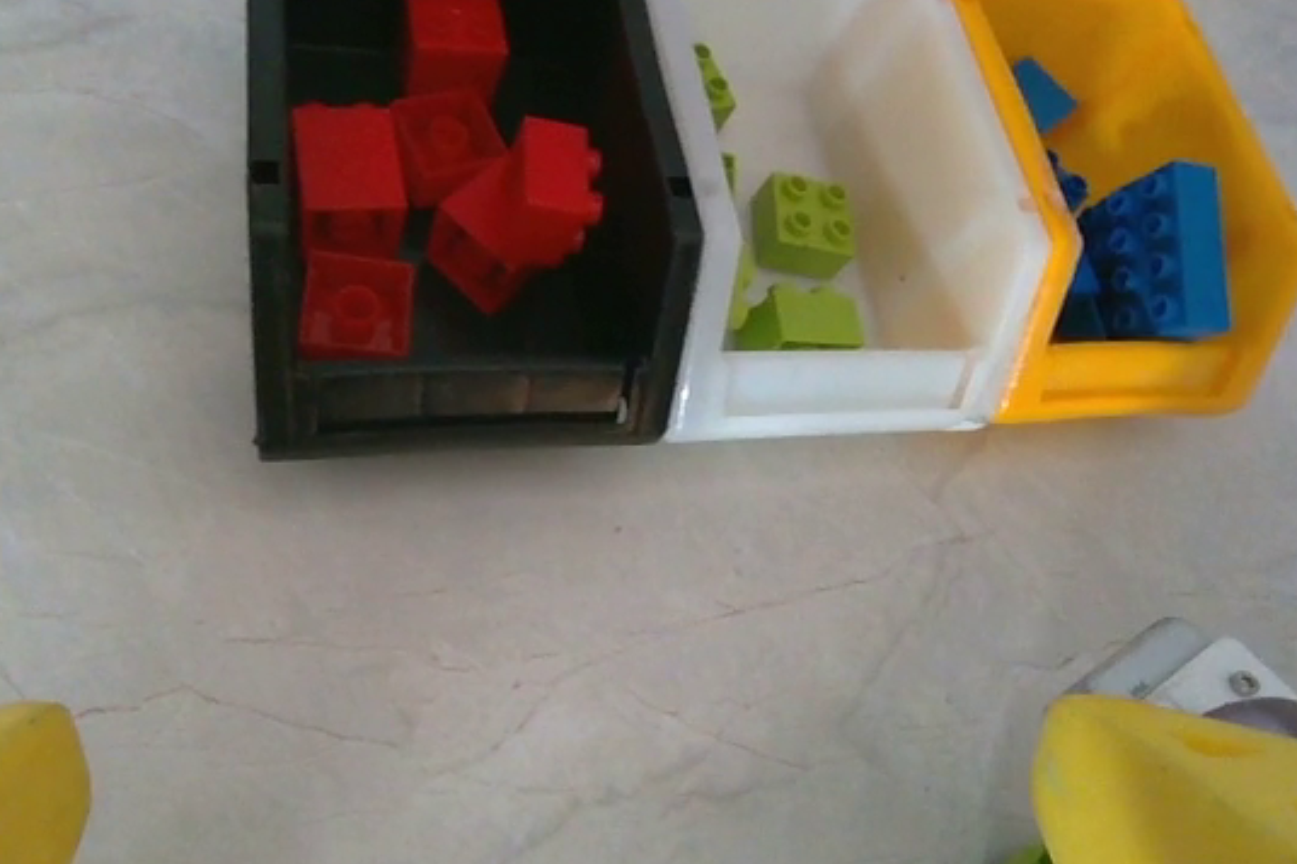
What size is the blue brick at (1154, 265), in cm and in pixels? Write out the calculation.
True size: about 6.2 cm
Edge pixels: (1146, 178), (1162, 337)
Apparent size = sqrt((1162 - 1146)^2 + (337 - 178)^2) = 160 px
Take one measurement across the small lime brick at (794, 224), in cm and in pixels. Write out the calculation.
True size: about 3.7 cm
Edge pixels: (754, 219), (853, 232)
Apparent size = sqrt((853 - 754)^2 + (232 - 219)^2) = 100 px
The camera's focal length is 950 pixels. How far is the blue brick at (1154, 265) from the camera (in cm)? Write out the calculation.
Depth = focal length * true size / apparent size = 950 * 6.2 / 160 = 36.8 cm
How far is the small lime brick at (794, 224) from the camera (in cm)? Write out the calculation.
Depth = focal length * true size / apparent size = 950 * 3.7 / 100 = 35.1 cm
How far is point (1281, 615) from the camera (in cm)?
36.4
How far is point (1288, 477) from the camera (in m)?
0.395
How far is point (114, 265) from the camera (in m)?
0.297
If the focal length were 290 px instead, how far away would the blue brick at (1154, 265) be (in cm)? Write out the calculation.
Depth = focal length * true size / apparent size = 290 * 6.2 / 160 = 11.2 cm
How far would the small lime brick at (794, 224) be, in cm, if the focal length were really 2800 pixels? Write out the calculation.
Depth = focal length * true size / apparent size = 2800 * 3.7 / 100 = 103.6 cm
